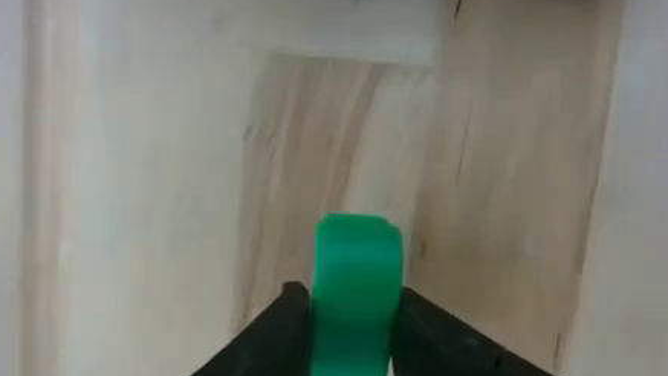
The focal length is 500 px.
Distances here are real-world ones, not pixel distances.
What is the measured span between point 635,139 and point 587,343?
0.182 ft

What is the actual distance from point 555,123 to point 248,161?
8.1 centimetres

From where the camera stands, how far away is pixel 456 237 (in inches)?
5.24

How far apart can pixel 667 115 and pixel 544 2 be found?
0.044 m

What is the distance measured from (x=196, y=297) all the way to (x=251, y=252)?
2.0cm

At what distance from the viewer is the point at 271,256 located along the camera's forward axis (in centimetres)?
13.2

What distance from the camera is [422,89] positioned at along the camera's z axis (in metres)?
0.133

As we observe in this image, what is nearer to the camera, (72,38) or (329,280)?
(329,280)

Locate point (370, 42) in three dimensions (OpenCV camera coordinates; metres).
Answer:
(0.009, -0.038, 0.133)

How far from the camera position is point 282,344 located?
0.242 ft

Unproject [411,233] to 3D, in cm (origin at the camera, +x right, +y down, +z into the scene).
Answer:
(2.0, 1.2, 13.3)

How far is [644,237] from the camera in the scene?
0.135 meters

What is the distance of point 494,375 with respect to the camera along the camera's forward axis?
0.066m

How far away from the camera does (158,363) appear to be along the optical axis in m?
0.131

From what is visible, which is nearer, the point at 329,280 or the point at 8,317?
the point at 329,280

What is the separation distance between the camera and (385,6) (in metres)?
0.134

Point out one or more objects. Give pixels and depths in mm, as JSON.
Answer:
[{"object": "small green block", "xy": [356, 301], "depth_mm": 97}]
